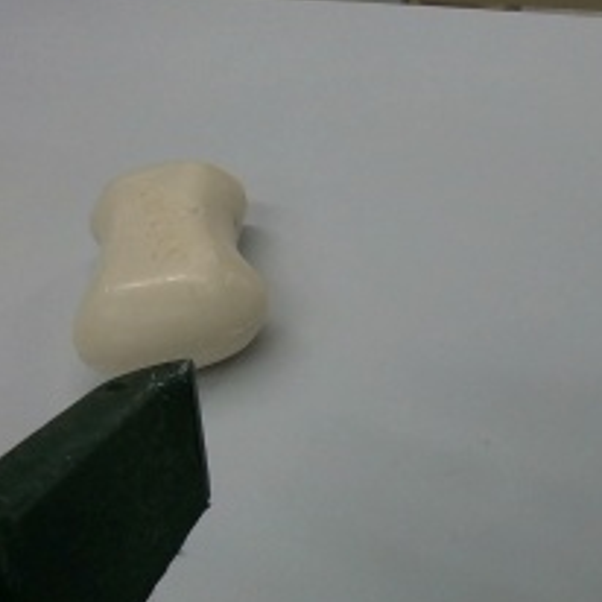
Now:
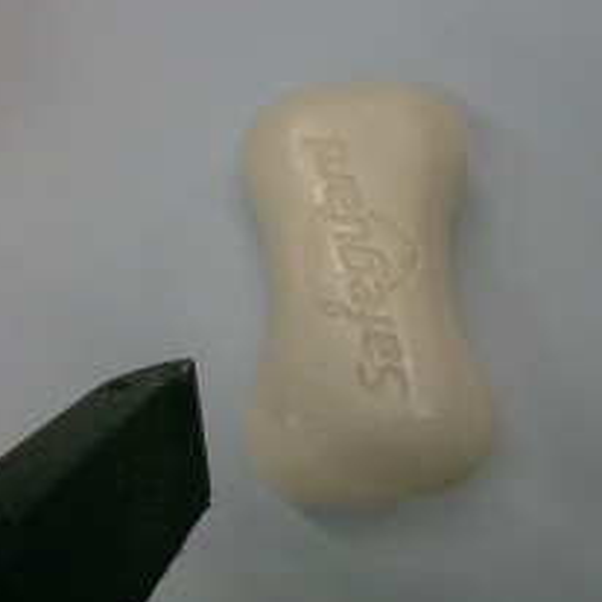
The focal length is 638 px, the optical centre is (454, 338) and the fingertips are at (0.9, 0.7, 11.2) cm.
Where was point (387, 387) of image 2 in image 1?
[172, 257]
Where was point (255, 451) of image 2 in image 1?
[74, 329]
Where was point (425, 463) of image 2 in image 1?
[204, 301]
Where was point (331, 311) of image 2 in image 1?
[138, 238]
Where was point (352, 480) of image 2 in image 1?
[148, 324]
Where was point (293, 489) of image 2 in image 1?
[100, 344]
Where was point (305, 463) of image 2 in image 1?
[110, 317]
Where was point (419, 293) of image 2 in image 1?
[199, 223]
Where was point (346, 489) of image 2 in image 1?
[144, 335]
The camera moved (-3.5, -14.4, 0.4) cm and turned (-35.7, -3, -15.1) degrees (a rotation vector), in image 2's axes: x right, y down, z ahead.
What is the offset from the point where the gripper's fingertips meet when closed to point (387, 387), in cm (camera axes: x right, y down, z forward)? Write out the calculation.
Same point in image 1: (172, 257)
Lens distortion: small
With the camera's turn undone = (172, 257) rotated by (35.7, 3, 15.1) degrees = (216, -352)
Shift in y = -352 − 387 = -739 px
Pixels from centre = -352 − 338 = -690 px
Depth = (focal length × move down − pixels from centre × move ahead) / shift = (638 × (-14.4) − (-690) × 0.4) / (-739) = (-9187.2 − (-276)) / (-739) = -8911.2 / (-739) = 12.1 cm
Right of the camera = (x − centre x) × depth / focal length = (387 − 454) × 12.1 / 638 = -1.3 cm
Down from the camera = (y − centre y) × depth / focal length = (387 − 338) × 12.1 / 638 = 0.9 cm
Offset = (right, down, depth) − fingertips = (-1.3, 0.9, 12.1) − (0.9, 0.7, 11.2) = (-2.2, 0.2, 0.9) cm
Between the fingers? maybe
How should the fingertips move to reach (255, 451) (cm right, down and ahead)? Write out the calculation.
Same point in image 1: (74, 329)
Lens distortion: small
With the camera's turn undone = (74, 329) rotated by (35.7, 3, 15.1) degrees = (93, -259)
Shift in y = -259 − 451 = -710 px
Pixels from centre = -259 − 338 = -597 px
Depth = (focal length × move down − pixels from centre × move ahead) / shift = (638 × (-14.4) − (-597) × 0.4) / (-710) = (-9187.2 − (-238.8)) / (-710) = -8948.4 / (-710) = 12.6 cm
Right of the camera = (x − centre x) × depth / focal length = (255 − 454) × 12.6 / 638 = -3.9 cm
Down from the camera = (y − centre y) × depth / focal length = (451 − 338) × 12.6 / 638 = 2.2 cm
Offset = (right, down, depth) − fingertips = (-3.9, 2.2, 12.6) − (0.9, 0.7, 11.2) = (-4.8, 1.5, 1.4) cm
Between the fingers? no
